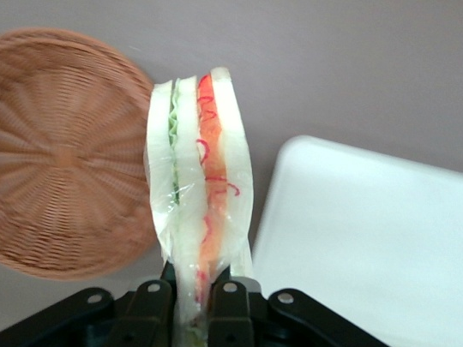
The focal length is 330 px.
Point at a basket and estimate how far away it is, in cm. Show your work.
Position in the image: (40, 152)
Edge pixels: (52, 29), (52, 278)
Apparent span = 278 − 29 = 249 px
Physical span ≈ 29.2 cm
Distance from the camera = focal length × physical span ÷ apparent span = 330 × 29.2 ÷ 249 = 38.7 cm
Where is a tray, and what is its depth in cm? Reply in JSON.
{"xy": [378, 246], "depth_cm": 44.8}
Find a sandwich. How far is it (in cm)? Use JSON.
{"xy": [201, 184], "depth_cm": 13.8}
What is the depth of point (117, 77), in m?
0.389
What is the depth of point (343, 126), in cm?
42.6
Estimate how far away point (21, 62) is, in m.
0.383
